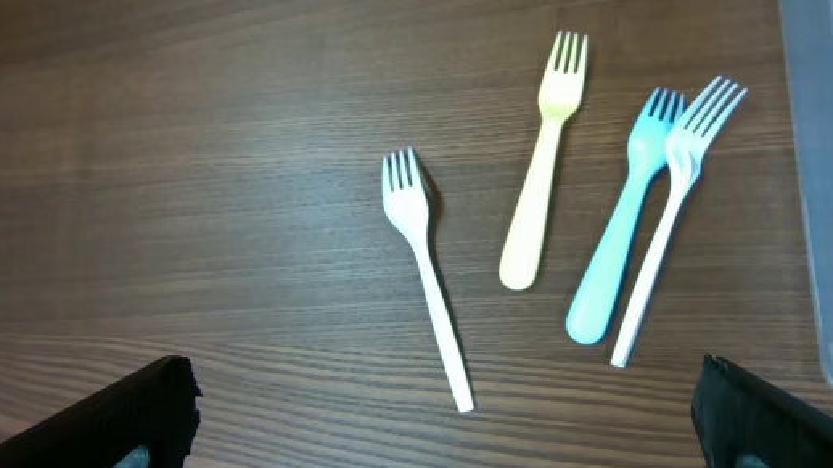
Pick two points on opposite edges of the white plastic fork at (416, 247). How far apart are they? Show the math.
Actual size: about 16.4 cm
Edge pixels: (393, 154), (456, 408)
Size in pixels = sqrt((456 - 393)^2 + (408 - 154)^2) = 262 px
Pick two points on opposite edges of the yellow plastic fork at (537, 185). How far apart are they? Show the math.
Actual size: about 16.4 cm
Edge pixels: (511, 289), (575, 35)
Size in pixels = sqrt((575 - 511)^2 + (289 - 35)^2) = 262 px
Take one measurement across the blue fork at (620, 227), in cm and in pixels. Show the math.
Actual size: about 15.9 cm
Edge pixels: (580, 343), (668, 90)
Size in pixels = sqrt((668 - 580)^2 + (343 - 90)^2) = 268 px
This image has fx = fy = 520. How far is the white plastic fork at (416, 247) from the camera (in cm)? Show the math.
Distance from the camera = focal length * actual size / size in pixels = 520 * 16.4 / 262 = 32.5 cm
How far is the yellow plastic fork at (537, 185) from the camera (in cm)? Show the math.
Distance from the camera = focal length * actual size / size in pixels = 520 * 16.4 / 262 = 32.5 cm
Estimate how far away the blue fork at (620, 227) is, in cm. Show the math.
Distance from the camera = focal length * actual size / size in pixels = 520 * 15.9 / 268 = 30.9 cm
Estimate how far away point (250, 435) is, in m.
0.342
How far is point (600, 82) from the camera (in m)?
0.325
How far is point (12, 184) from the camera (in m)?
0.428
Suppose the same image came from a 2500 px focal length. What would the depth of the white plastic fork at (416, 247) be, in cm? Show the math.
Distance from the camera = focal length * actual size / size in pixels = 2500 * 16.4 / 262 = 156.5 cm
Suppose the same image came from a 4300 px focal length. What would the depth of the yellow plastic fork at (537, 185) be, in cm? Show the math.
Distance from the camera = focal length * actual size / size in pixels = 4300 * 16.4 / 262 = 269.2 cm
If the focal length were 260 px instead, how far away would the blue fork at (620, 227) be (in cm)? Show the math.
Distance from the camera = focal length * actual size / size in pixels = 260 * 15.9 / 268 = 15.4 cm
